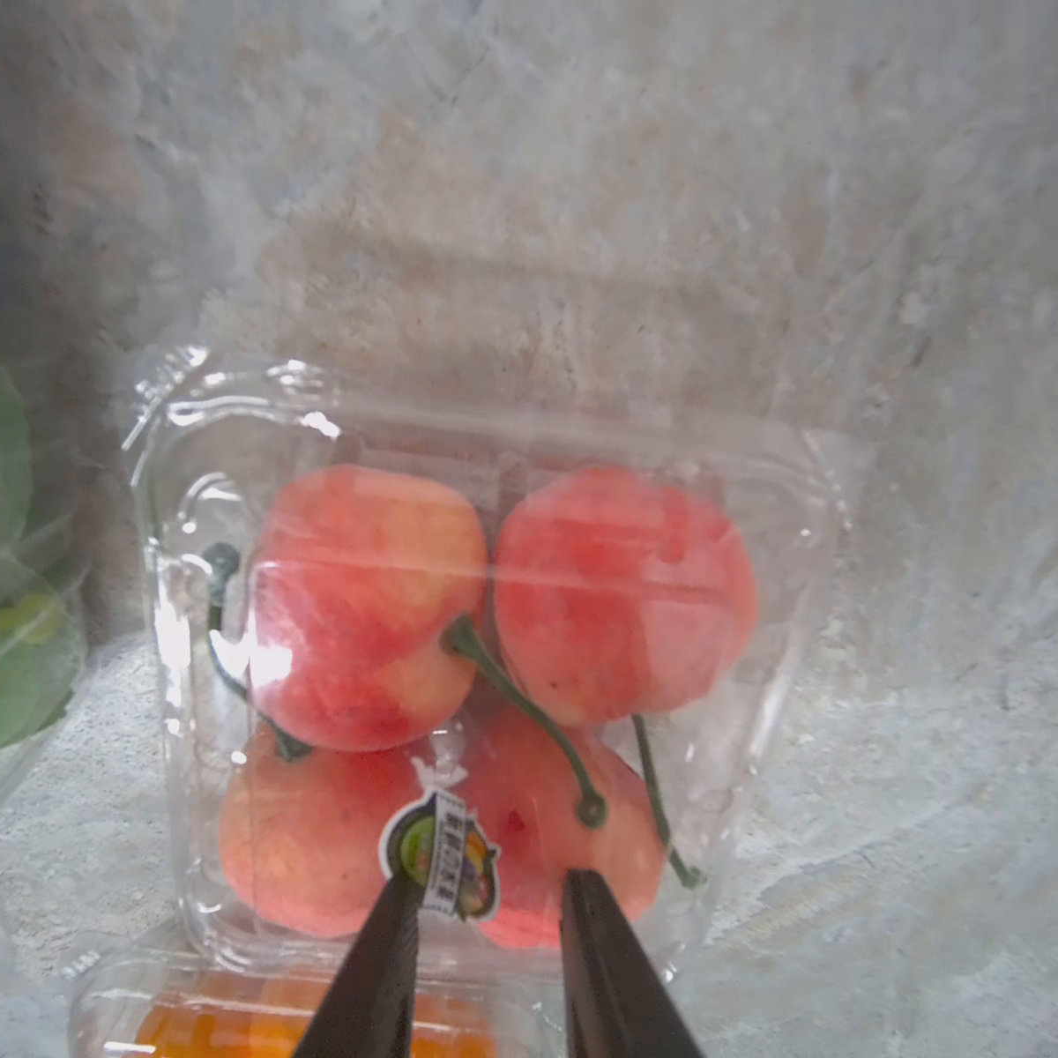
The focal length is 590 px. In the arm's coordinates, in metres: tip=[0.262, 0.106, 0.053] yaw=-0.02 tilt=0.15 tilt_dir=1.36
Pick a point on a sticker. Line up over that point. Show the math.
Sticker: at (443, 855)
Where the gripper would land: (492, 878)
Offset right in the image: about -0.008 m
Offset up in the image: about 0.004 m
Image right, in the arm's axes = (cos(yaw), sin(yaw)) = (cos(-0.02), sin(-0.02)) = (1.000, -0.020)
Image up, in the arm's axes = (-sin(yaw), cos(yaw)) = (0.020, 1.000)
Move = offset right * image right + offset up * image up = -0.008 * (1.000, -0.020) + 0.004 * (0.020, 1.000) = (-0.008, 0.004) m
New position = tip + move = (0.262, 0.106) + (-0.008, 0.004) = (0.254, 0.110) m
Distance to move = sqrt((-0.008)^2 + 0.004^2) = 0.009 m
Already lined up (within 0.02 m)? 0.009 < 0.02, so yes
